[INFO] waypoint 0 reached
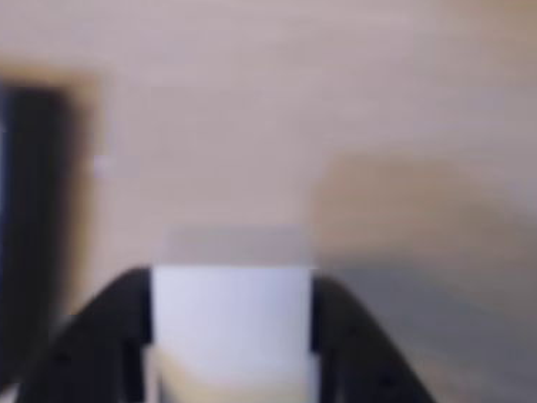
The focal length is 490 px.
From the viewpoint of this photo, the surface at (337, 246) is 18.8 centimeters away.
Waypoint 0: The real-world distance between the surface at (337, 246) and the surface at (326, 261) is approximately 0.7 centimeters.
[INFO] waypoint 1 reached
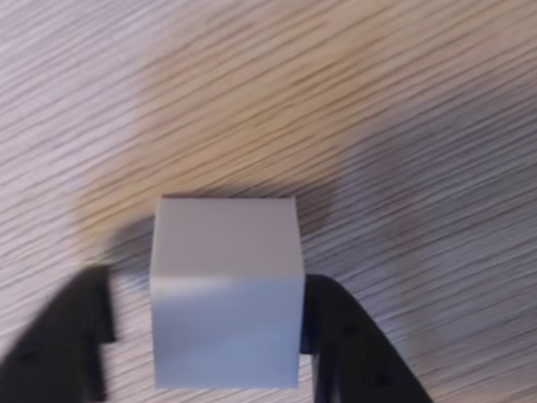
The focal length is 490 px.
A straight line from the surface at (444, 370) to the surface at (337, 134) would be 6.6 centimeters long.
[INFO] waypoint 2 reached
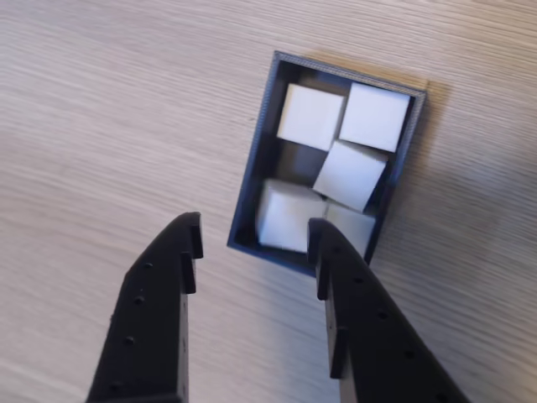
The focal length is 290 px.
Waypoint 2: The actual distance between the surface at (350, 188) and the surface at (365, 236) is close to 2.3 centimeters.
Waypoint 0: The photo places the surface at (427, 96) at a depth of 19.1 centimeters.
